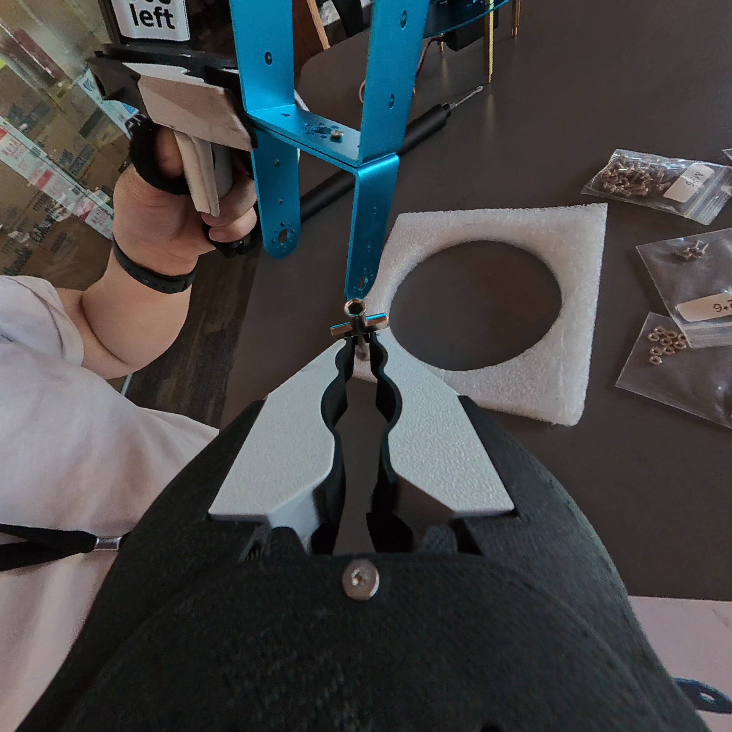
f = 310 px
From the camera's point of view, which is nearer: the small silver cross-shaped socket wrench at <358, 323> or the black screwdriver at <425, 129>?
the small silver cross-shaped socket wrench
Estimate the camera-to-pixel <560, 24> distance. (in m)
0.264 m
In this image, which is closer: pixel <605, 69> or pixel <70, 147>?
pixel <605, 69>
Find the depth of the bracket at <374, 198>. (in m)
0.112 m
